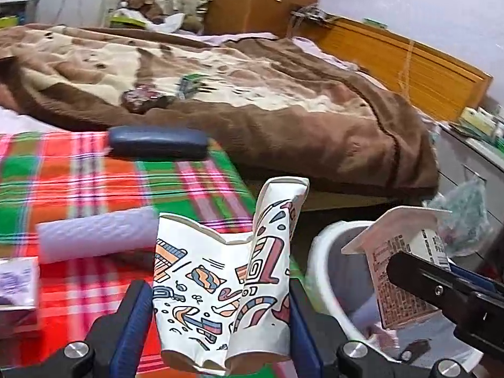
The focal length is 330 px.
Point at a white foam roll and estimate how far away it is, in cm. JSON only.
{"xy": [98, 238], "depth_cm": 25.2}
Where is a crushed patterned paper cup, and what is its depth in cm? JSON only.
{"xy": [221, 297], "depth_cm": 12.4}
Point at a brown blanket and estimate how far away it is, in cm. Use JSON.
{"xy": [221, 93], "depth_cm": 97.3}
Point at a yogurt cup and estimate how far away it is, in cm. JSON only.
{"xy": [402, 307], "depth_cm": 15.2}
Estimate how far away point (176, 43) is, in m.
1.687
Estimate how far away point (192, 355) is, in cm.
10.2
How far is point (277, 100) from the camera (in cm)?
102.9
